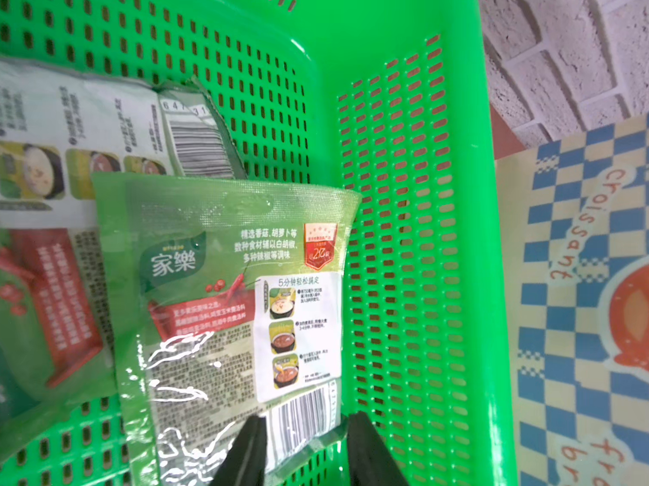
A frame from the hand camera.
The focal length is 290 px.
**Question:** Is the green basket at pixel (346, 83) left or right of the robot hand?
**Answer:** right

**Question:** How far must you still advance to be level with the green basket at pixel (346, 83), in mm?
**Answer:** 156 mm

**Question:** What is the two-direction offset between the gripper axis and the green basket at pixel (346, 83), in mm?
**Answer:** right by 24 mm, up by 99 mm

